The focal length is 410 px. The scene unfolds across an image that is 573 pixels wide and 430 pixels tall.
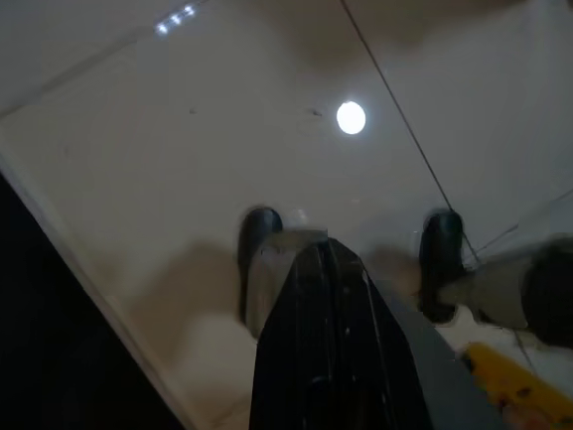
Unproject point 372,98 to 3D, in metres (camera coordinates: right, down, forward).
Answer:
(0.134, -0.179, 0.624)

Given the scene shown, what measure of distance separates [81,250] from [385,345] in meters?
0.599

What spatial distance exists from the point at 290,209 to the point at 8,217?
1.279 feet

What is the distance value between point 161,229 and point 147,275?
0.229 ft

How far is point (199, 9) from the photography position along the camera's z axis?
0.586 meters

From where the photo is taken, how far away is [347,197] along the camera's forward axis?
0.631 m

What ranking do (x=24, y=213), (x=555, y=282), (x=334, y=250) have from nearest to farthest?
1. (x=334, y=250)
2. (x=555, y=282)
3. (x=24, y=213)

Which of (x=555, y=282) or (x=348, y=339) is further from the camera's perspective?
(x=555, y=282)

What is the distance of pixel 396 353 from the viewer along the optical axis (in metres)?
0.070

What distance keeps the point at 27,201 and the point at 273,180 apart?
341 millimetres

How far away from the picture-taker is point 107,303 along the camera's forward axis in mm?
595

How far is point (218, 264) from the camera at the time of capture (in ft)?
2.009

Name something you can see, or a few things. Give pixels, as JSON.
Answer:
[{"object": "yellow scrap", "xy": [519, 389]}]

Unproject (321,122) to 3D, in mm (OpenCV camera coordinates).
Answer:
(53, -140, 617)

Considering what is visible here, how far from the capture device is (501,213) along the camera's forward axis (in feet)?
2.174

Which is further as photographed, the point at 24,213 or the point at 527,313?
the point at 24,213

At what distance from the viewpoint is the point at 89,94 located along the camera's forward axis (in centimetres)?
57.7

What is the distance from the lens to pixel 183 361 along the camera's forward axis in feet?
2.006
